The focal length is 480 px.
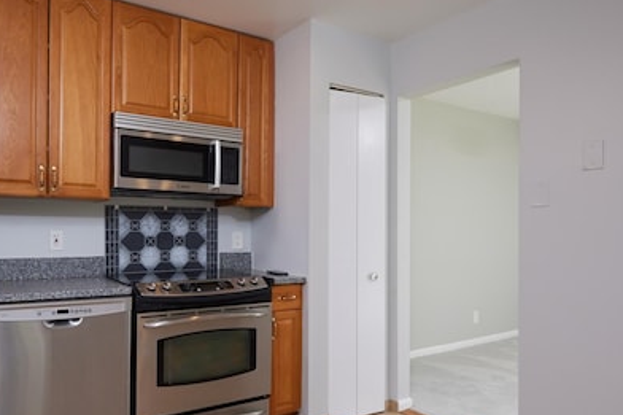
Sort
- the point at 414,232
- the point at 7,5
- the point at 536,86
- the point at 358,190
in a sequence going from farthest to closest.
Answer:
the point at 414,232
the point at 358,190
the point at 536,86
the point at 7,5

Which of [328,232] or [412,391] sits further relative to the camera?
[412,391]

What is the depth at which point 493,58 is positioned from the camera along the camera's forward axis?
2740mm

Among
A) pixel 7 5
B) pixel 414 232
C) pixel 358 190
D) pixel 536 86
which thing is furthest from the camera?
pixel 414 232

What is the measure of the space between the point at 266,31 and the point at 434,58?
104 cm

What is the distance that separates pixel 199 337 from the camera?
2.39 metres

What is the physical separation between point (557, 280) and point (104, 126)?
2.38m

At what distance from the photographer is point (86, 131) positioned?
92.9 inches

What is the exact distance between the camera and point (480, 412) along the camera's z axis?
316 cm

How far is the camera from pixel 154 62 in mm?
2606

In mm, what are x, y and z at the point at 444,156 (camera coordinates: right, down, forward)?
(1260, -478, 4830)

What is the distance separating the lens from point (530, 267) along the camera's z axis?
251 cm

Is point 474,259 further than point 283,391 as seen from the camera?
Yes

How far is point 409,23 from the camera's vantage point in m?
2.99

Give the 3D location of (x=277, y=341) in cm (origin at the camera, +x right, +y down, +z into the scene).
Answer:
(-21, 78, 273)

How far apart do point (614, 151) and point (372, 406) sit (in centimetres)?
195

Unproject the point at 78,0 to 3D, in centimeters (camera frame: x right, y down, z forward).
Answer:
(-119, -105, 237)

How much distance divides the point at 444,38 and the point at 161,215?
201 centimetres

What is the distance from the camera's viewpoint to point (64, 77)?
230 cm

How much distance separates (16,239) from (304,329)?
1690 millimetres

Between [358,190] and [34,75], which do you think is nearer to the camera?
[34,75]

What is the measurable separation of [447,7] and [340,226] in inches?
53.3

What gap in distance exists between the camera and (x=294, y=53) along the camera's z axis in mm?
2970
